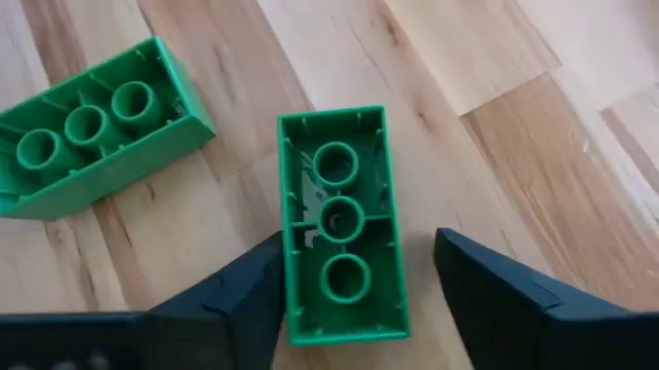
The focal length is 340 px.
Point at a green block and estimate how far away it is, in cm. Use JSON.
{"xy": [113, 123], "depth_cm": 10.3}
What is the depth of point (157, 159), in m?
0.111
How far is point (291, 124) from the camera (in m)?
0.099
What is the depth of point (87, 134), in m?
0.104
